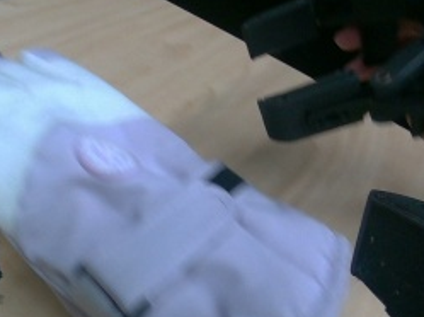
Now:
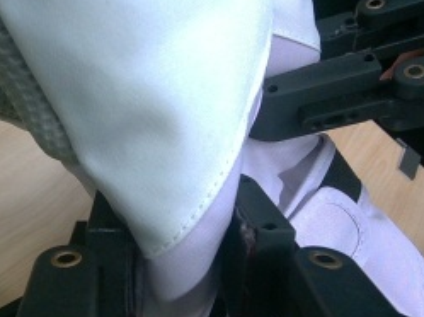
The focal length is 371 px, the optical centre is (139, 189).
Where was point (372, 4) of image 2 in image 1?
moved
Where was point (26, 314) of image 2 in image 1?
on the gripper
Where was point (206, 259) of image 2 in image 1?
out of view
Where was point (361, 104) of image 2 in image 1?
moved
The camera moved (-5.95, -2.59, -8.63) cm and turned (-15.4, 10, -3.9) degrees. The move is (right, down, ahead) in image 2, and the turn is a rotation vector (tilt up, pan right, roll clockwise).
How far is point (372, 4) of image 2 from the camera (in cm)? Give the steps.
In image 1: it moved, so can't triangulate
Depth ≈ 12.1 cm
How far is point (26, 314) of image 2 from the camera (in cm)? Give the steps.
In image 1: it moves with the camera, so can't triangulate
Depth ≈ 5.6 cm
